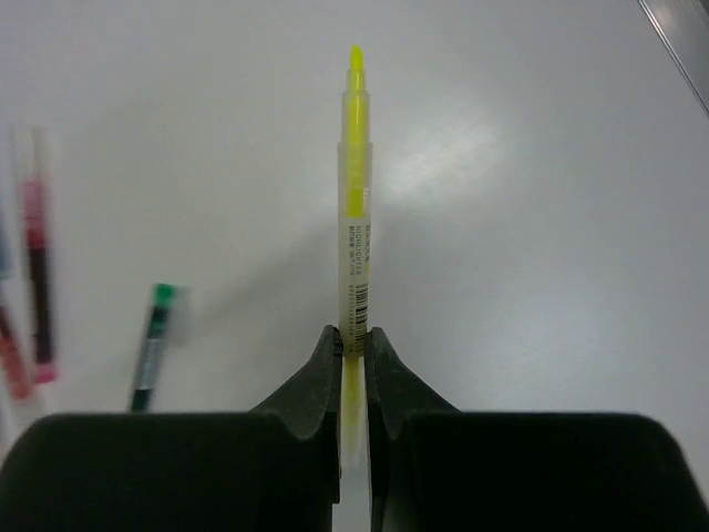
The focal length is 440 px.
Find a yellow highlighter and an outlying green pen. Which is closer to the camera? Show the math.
Yellow highlighter: pixel (356, 185), depth ≈ 12.7 cm
Outlying green pen: pixel (163, 293), depth ≈ 23.0 cm
Comparison: 12.7 < 23.0
Closer: yellow highlighter
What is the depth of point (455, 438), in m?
0.03
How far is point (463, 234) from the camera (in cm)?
21.8
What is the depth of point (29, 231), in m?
0.23
